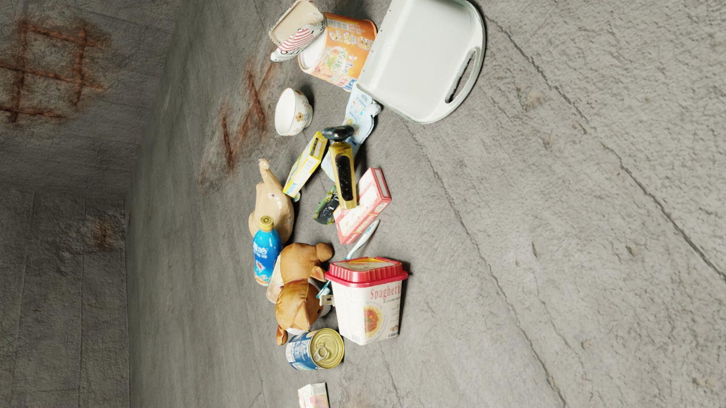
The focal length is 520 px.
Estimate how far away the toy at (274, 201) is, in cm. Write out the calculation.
Opposite edges: (266, 159), (252, 236)
Actual span ≈ 18.5 cm
Span in the image = √((266 - 252)² + (236 - 159)²) = 78 px
Depth = focal length · actual span / span in the image = 520 · 18.5 / 78 = 123.3 cm
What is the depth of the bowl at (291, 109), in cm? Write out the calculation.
Opposite edges: (291, 87), (291, 136)
Actual span ≈ 11.4 cm
Span in the image = 136 - 87 = 49 px
Depth = focal length · actual span / span in the image = 520 · 11.4 / 49 = 121.0 cm
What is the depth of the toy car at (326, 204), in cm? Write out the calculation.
Opposite edges: (333, 186), (322, 224)
Actual span ≈ 8.1 cm
Span in the image = √((333 - 322)² + (224 - 186)²) = 40 px
Depth = focal length · actual span / span in the image = 520 · 8.1 / 40 = 105.3 cm
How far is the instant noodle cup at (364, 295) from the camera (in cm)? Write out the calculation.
Opposite edges: (362, 257), (362, 345)
Actual span ≈ 14.8 cm
Span in the image = 345 - 257 = 88 px
Depth = focal length · actual span / span in the image = 520 · 14.8 / 88 = 87.5 cm
